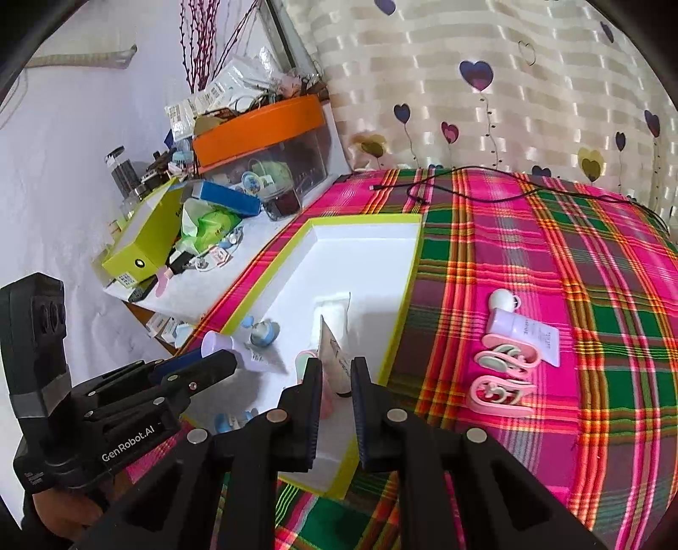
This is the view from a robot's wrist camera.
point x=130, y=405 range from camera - 9.2cm
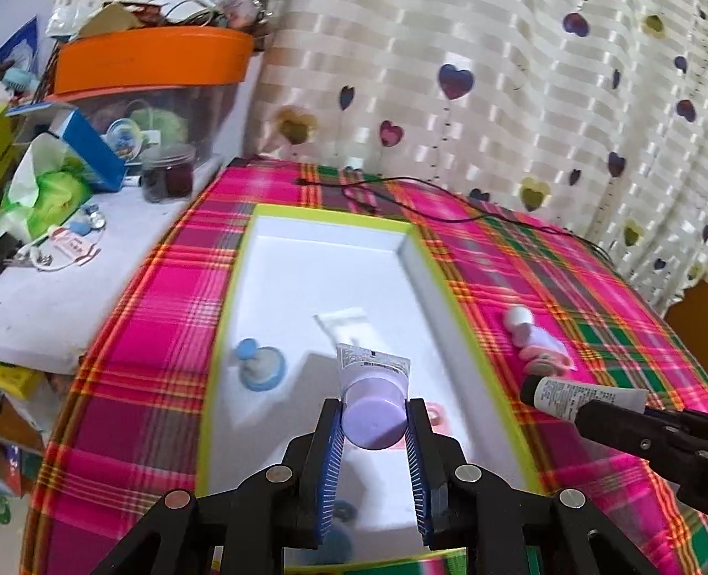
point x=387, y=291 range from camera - 28.2cm
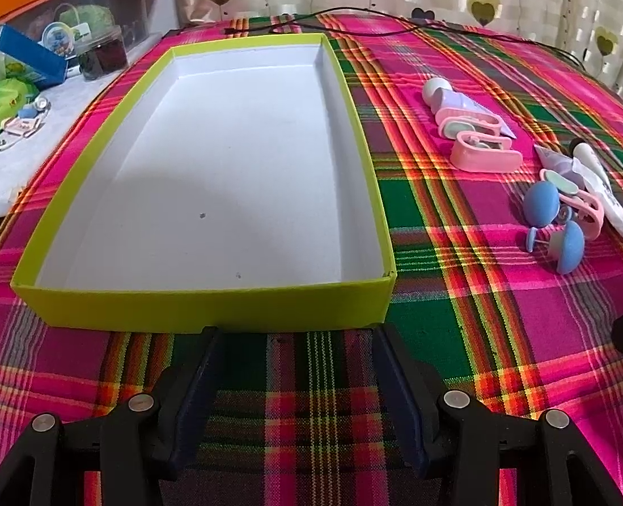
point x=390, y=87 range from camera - 27.6cm
